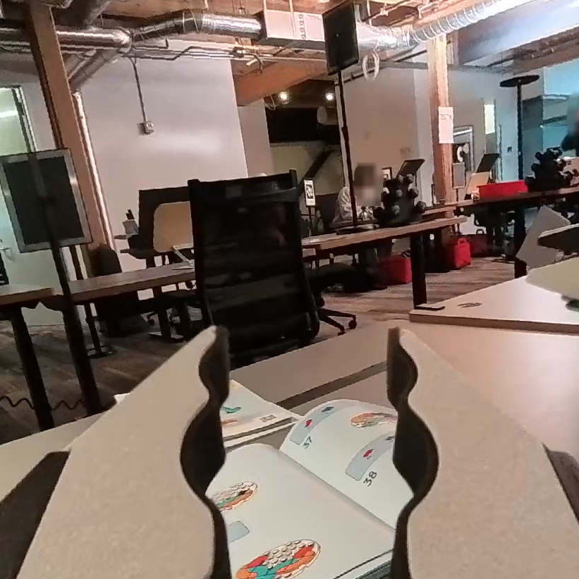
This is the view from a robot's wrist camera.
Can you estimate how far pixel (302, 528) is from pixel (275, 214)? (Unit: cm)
approximately 201.7 centimetres
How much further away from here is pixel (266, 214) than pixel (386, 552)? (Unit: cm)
approximately 199.9 centimetres
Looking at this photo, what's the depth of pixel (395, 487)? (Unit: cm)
approximately 30.0 centimetres
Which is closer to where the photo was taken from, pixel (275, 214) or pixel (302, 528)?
pixel (302, 528)
